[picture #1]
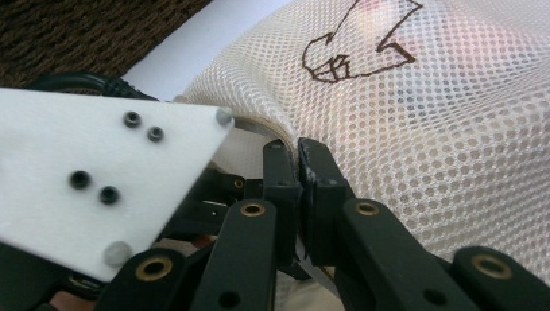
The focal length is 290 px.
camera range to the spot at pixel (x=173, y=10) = 0.318 meters
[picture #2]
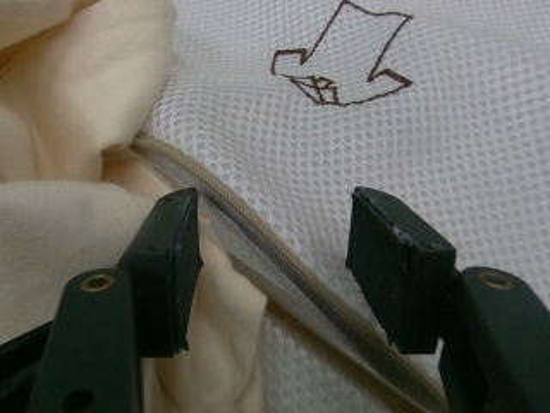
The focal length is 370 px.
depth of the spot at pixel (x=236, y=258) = 0.106 meters
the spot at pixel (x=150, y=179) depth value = 0.126 meters
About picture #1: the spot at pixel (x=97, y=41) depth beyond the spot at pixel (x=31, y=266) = 0.182 meters
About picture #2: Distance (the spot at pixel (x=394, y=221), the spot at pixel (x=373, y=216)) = 0.006 meters
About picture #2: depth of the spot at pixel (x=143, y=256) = 0.069 meters
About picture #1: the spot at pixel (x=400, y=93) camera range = 0.136 meters
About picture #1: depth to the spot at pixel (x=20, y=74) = 0.247 meters
